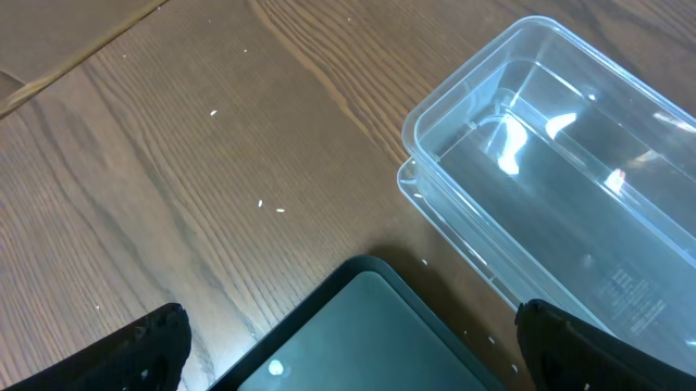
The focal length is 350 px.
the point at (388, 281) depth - 0.30 m
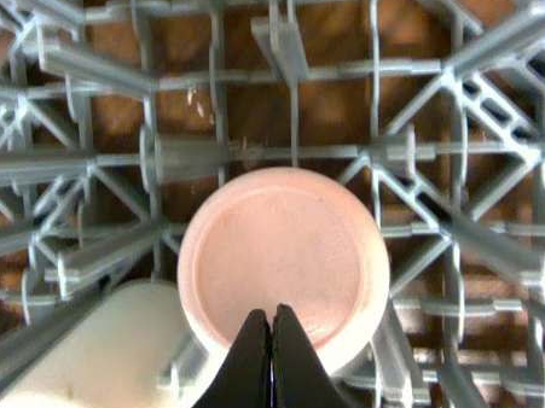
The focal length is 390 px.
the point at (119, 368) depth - 0.14 m
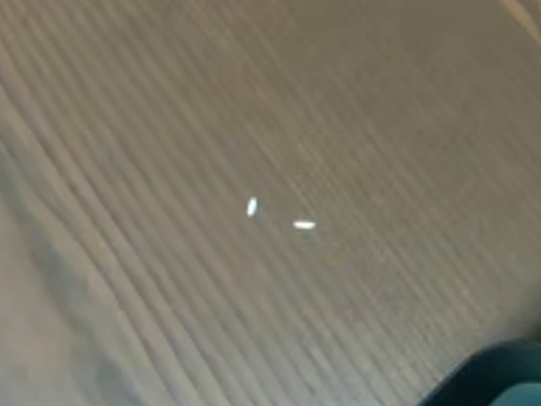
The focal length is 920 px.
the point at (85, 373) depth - 0.35 m
